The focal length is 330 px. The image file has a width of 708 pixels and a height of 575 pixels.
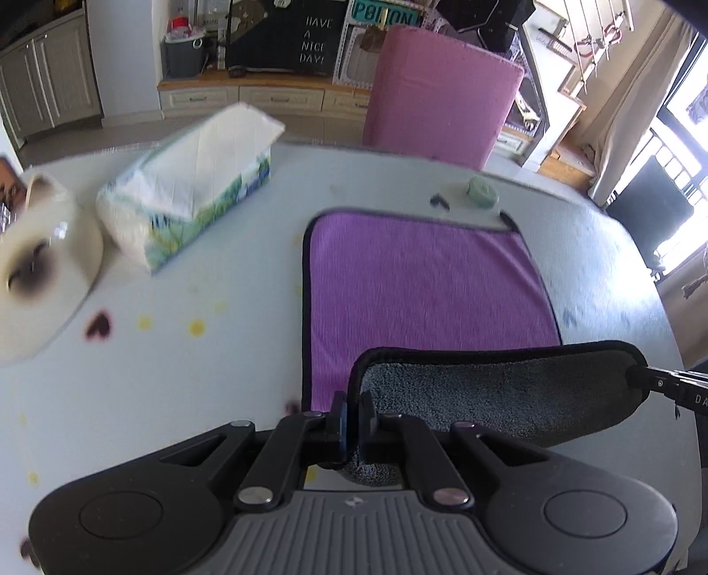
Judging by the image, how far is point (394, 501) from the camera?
60 mm

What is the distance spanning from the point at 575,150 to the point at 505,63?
4.638 feet

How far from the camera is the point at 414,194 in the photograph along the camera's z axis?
15.45 inches

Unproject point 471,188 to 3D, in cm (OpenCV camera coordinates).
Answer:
(16.5, -18.7, 41.2)

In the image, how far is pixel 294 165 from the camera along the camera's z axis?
0.375 m

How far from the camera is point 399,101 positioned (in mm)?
1346

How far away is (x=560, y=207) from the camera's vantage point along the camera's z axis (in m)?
0.482

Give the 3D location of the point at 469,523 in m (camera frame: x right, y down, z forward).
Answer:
(0.022, 0.038, 0.051)

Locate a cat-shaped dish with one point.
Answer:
(40, 274)

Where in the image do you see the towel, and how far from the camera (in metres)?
[421, 283], 0.323 metres

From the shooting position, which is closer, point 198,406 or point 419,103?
point 198,406

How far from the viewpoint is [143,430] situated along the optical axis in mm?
212

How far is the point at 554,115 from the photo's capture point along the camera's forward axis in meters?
1.559

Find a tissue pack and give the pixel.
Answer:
[190,186]

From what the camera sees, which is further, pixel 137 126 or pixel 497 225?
pixel 137 126

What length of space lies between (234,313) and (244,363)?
4.7cm

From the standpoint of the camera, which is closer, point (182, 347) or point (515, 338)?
point (182, 347)

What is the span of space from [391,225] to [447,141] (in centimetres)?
159.6

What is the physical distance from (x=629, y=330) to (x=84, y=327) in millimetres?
707

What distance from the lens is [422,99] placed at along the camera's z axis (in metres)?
1.342
